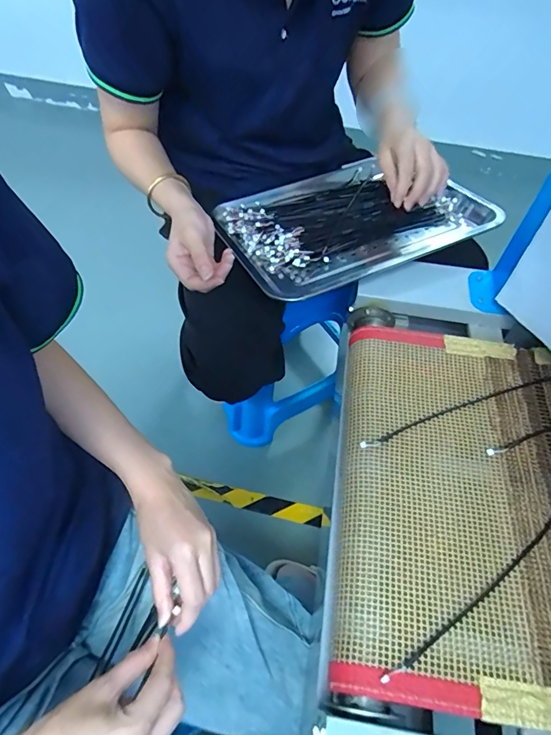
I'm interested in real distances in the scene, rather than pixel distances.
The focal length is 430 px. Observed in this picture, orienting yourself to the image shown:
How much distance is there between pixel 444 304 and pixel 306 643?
1.524 ft

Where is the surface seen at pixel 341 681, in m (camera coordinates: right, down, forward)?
(0.055, 0.261, 0.360)

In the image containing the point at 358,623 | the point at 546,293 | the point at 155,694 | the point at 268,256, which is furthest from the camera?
the point at 268,256

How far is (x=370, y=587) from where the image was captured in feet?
1.306

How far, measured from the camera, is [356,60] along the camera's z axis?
74.5 cm

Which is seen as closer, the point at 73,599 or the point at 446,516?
the point at 73,599

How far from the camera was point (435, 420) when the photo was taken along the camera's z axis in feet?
1.627

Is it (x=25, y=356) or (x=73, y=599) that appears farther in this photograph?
(x=73, y=599)

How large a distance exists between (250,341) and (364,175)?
0.387 meters

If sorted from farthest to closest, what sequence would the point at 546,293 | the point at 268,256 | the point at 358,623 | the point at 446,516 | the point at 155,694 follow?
the point at 268,256
the point at 546,293
the point at 446,516
the point at 358,623
the point at 155,694

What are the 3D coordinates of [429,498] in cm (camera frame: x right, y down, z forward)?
(16.0, 13.6, 44.8)

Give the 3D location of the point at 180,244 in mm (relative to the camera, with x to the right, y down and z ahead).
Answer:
(-121, -156, 546)

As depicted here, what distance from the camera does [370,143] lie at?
819 mm

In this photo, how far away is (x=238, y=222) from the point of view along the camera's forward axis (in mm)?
677

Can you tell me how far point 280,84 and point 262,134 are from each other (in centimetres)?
6.9

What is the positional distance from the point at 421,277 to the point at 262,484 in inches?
25.83

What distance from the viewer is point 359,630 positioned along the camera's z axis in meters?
0.380

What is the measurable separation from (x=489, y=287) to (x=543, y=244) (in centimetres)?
8.0

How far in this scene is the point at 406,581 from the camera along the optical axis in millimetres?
401

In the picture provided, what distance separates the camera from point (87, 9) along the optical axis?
52.5cm

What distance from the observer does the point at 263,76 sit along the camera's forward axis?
611 millimetres

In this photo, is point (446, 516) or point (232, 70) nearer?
point (446, 516)

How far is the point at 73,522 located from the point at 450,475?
1.225 ft
